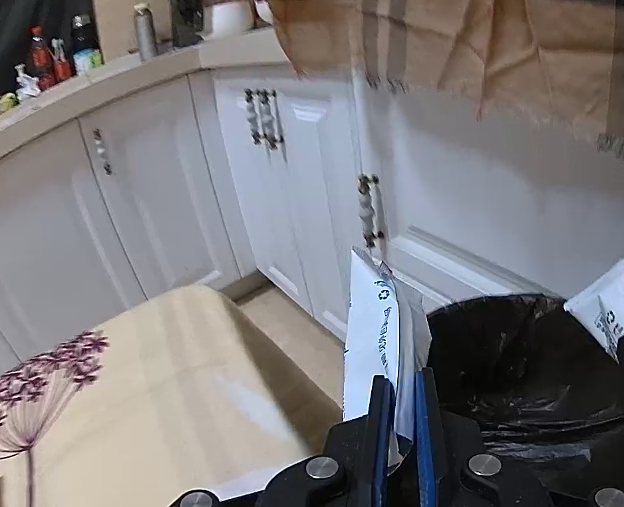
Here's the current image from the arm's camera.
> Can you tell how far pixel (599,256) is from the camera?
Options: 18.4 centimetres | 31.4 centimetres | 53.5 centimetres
31.4 centimetres
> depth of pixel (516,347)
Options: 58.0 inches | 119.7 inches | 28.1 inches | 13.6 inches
13.6 inches
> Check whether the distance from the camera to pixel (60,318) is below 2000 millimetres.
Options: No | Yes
Yes
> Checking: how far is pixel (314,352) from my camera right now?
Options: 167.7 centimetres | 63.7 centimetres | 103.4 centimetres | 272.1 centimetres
103.4 centimetres
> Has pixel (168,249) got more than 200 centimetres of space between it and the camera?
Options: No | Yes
No
